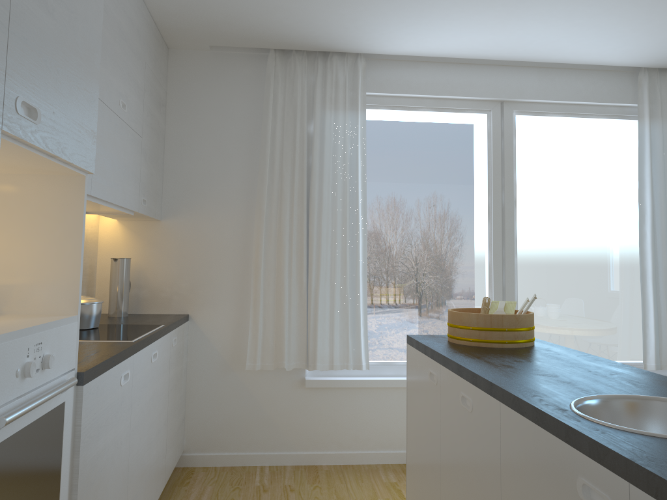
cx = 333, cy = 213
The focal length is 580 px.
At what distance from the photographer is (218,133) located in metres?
3.83

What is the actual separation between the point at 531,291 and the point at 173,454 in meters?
2.55

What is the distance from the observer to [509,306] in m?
2.74

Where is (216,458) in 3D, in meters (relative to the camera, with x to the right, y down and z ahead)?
(-0.74, 1.55, 3.65)

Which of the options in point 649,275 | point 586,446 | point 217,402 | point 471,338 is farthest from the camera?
point 649,275

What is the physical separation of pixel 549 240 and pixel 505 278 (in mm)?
430

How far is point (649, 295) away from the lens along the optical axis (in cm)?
395

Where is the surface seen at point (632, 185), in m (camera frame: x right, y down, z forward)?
(2.17, -0.20, 4.17)

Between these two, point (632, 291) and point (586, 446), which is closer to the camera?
point (586, 446)

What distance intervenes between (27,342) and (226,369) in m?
2.43

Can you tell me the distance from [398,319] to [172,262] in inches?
61.3

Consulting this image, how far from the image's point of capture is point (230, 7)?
3213 millimetres

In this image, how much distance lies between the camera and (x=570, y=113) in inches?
164

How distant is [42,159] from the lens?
4.86ft

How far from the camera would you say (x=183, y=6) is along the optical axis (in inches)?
127

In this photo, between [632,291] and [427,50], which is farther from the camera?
[632,291]

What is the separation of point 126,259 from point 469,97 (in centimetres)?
252

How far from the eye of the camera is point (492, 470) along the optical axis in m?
1.65

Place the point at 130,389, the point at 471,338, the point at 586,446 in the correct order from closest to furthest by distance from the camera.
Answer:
the point at 586,446 → the point at 130,389 → the point at 471,338

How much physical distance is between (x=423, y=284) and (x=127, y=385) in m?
2.24

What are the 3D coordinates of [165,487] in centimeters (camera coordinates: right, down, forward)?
(-96, 156, 329)

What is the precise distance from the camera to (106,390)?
1.96 metres

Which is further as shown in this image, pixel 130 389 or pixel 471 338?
pixel 471 338
